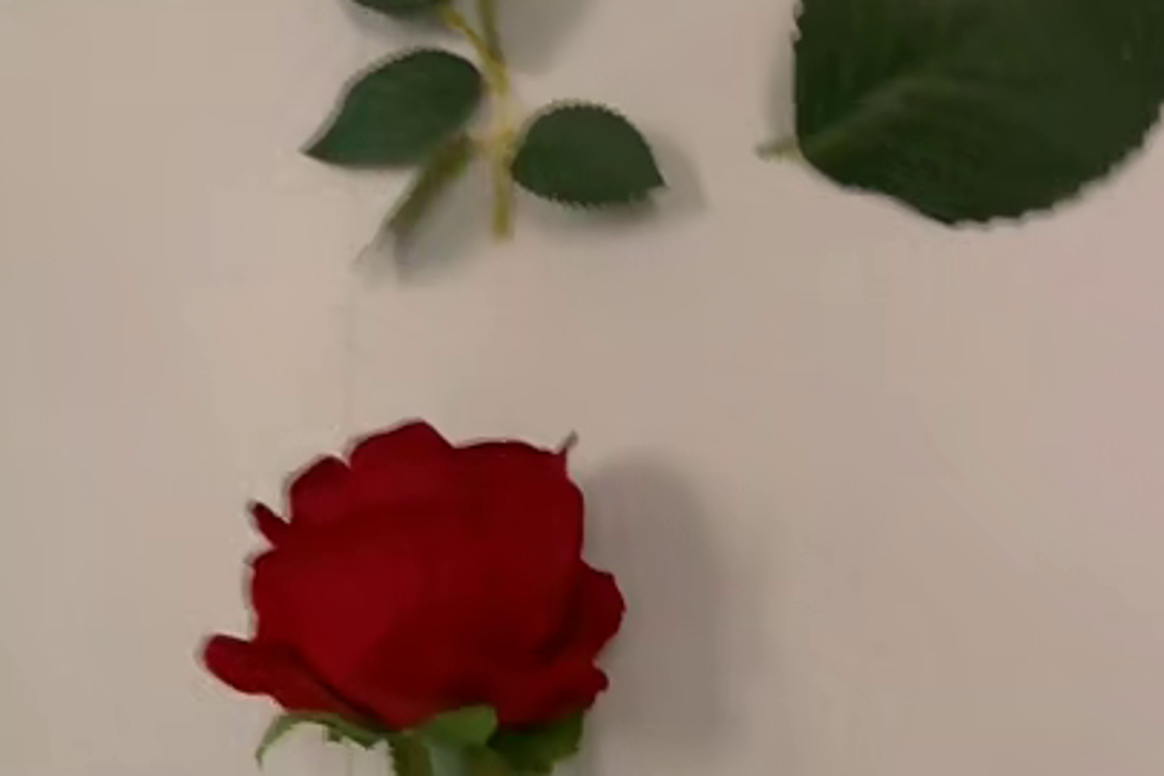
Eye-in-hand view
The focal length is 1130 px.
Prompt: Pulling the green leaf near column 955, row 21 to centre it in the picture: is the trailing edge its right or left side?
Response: right

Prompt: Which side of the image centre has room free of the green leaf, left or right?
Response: left

